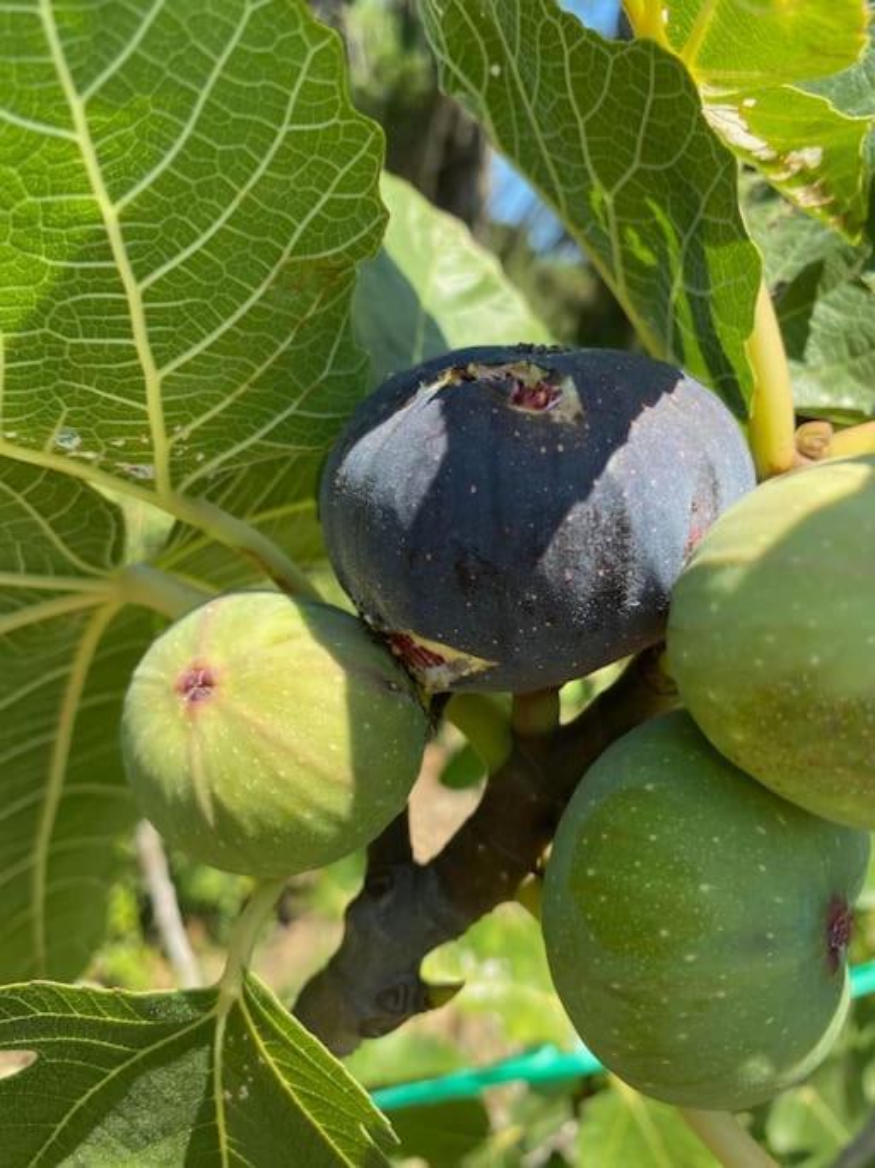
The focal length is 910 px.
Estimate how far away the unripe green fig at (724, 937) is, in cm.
10.6
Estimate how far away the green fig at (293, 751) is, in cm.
11.2
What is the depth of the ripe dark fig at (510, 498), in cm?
10.6
